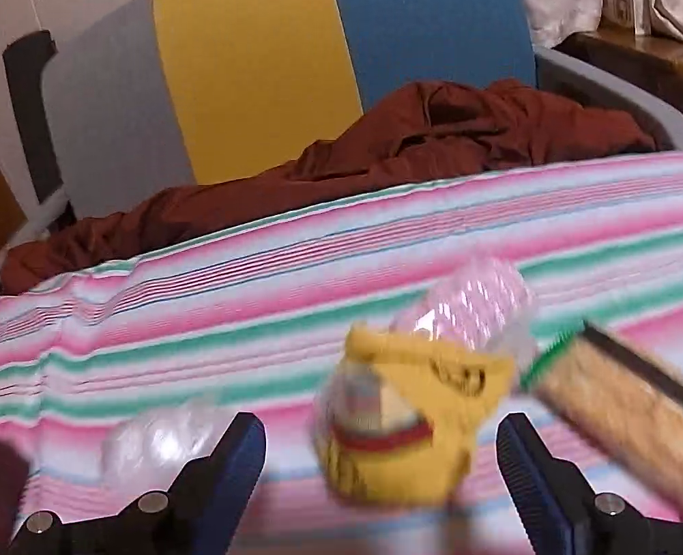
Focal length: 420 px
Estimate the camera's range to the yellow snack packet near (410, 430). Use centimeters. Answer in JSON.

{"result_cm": 12.7}

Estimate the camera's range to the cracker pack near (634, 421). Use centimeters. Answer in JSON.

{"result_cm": 12.9}

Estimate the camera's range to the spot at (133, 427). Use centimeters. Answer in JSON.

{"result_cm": 16.2}

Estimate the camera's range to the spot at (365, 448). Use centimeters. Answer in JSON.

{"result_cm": 12.7}

